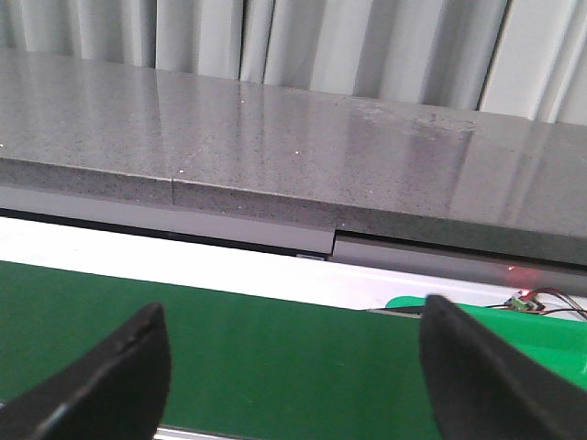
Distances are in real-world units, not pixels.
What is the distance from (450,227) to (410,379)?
265 millimetres

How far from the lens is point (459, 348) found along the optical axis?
0.298ft

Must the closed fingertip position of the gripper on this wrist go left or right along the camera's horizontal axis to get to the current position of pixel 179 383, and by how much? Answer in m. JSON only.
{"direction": "left", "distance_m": 0.087}

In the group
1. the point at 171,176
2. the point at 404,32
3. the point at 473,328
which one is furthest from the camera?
the point at 404,32

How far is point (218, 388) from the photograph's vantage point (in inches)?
13.54

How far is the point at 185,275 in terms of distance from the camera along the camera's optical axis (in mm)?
567

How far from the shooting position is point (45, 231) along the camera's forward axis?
60.8 cm

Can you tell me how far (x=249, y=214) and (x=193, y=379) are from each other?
28.4cm

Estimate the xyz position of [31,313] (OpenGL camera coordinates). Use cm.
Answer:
(-22.2, -9.0, -39.0)

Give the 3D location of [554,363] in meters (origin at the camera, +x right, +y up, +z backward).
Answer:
(0.289, -0.169, -0.499)

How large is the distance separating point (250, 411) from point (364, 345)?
0.393 feet

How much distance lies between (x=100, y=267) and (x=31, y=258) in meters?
0.082

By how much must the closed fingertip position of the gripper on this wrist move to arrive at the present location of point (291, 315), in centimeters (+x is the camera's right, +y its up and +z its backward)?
(-0.2, -6.7, -30.5)

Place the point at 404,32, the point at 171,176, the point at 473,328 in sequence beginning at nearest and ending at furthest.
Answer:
the point at 473,328 → the point at 171,176 → the point at 404,32

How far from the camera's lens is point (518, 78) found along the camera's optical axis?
106.8 centimetres

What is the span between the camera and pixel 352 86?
1.103m

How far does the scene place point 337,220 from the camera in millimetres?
595

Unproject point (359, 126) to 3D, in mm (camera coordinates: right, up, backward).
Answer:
(136, 166, -899)

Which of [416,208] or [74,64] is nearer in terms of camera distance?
[416,208]

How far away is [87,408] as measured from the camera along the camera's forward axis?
7.1 cm

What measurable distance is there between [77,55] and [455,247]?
3.415 feet

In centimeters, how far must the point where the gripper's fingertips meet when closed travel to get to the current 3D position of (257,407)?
24.6

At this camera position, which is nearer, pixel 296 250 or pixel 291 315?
pixel 291 315

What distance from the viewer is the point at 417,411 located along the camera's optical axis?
0.345m

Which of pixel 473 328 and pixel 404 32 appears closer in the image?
pixel 473 328

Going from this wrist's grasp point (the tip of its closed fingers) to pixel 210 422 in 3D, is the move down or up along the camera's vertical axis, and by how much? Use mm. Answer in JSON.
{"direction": "down", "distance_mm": 117}

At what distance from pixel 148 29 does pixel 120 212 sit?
0.665 m
